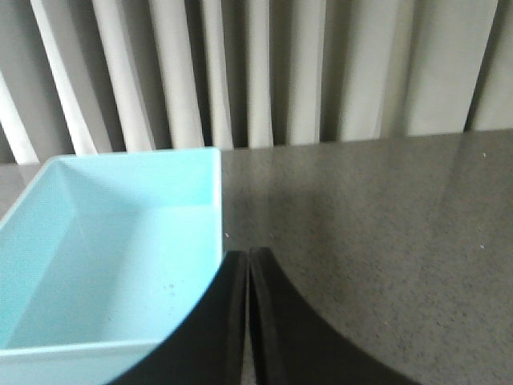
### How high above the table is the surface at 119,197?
Measured up from the table, the surface at 119,197 is at 3.7 cm.

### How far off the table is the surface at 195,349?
Measured up from the table, the surface at 195,349 is at 30.9 cm.

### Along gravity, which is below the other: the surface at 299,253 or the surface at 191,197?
Of the surface at 299,253 and the surface at 191,197, the surface at 299,253 is lower.

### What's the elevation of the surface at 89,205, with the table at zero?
Relative to the table, the height of the surface at 89,205 is 2.8 cm.

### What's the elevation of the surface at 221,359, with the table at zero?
The surface at 221,359 is 31.0 cm above the table.

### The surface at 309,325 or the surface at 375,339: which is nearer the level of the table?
The one that's lower is the surface at 375,339.

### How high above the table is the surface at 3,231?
Relative to the table, the height of the surface at 3,231 is 10.3 cm.

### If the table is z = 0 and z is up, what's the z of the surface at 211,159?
The surface at 211,159 is 9.0 cm above the table.

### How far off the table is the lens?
The lens's height over the table is 36.9 cm.

